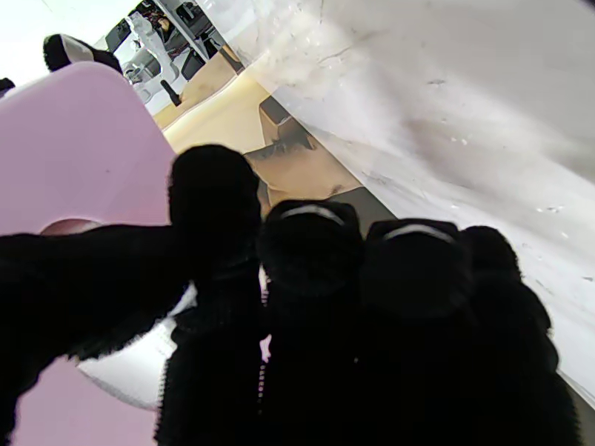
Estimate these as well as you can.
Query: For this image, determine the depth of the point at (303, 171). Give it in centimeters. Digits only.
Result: 71.9
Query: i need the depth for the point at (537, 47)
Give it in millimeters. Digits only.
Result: 115
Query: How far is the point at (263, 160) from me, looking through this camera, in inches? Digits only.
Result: 30.5
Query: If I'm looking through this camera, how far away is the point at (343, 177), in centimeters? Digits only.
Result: 67.6
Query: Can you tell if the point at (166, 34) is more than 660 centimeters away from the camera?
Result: no
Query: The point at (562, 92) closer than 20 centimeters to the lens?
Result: yes
